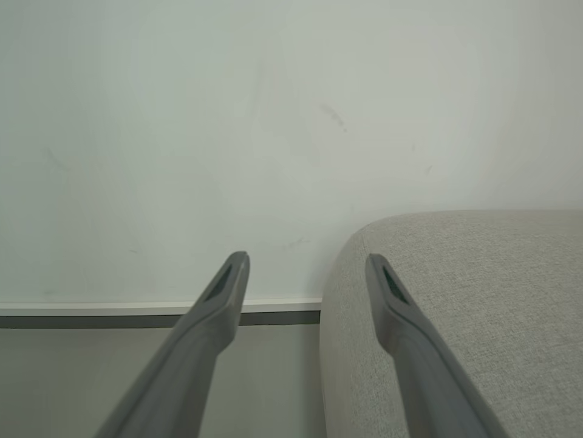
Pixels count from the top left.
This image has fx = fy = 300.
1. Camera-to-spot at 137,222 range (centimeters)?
52.5
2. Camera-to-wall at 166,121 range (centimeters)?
44.7
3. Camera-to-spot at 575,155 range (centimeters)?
45.6
